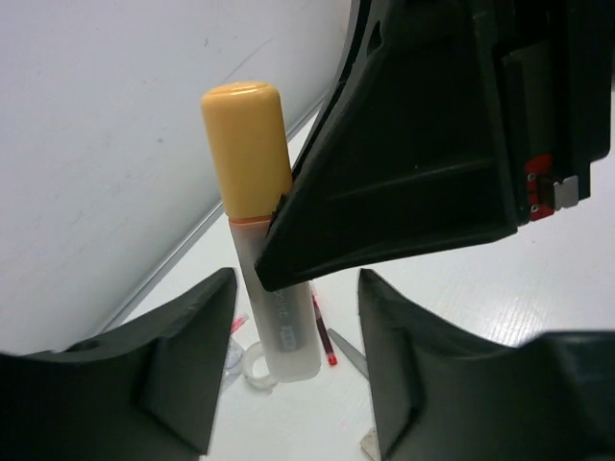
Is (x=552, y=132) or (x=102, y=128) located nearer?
(x=552, y=132)

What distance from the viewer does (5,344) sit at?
515 mm

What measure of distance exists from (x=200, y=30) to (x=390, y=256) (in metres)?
0.631

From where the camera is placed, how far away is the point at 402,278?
1.507 feet

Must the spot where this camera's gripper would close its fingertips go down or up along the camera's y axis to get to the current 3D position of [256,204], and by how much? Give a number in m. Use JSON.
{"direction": "up", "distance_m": 0.026}

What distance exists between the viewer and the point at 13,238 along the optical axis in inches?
19.31

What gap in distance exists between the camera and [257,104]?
0.343 ft

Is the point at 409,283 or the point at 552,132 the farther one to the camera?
the point at 409,283

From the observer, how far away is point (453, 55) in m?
0.091

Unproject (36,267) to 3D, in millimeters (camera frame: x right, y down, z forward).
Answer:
(-383, 45, 520)

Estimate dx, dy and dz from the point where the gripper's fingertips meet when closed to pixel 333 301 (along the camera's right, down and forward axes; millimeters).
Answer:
(36, 66, 319)

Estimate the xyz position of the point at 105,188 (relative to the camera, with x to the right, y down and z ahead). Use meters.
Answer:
(-0.308, -0.070, 0.561)

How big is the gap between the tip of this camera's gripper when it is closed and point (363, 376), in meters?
0.288

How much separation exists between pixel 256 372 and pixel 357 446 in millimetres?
143

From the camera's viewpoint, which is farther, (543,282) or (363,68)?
(543,282)

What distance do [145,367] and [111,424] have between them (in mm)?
11

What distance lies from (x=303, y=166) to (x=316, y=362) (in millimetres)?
84

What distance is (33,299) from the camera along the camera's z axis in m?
0.526

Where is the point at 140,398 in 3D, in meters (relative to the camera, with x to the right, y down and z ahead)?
(-0.032, 0.030, 0.069)

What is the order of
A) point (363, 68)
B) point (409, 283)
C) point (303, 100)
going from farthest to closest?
point (303, 100) > point (409, 283) > point (363, 68)

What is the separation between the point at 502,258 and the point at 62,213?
1.913ft

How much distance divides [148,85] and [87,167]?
0.153m

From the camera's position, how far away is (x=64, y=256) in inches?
21.38

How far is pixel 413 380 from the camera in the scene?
0.071m

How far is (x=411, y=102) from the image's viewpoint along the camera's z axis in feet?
0.318

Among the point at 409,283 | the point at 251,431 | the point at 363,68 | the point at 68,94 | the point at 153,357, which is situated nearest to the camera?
the point at 153,357

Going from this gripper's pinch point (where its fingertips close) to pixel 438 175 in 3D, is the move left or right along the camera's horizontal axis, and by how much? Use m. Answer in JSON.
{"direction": "right", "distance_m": 0.042}
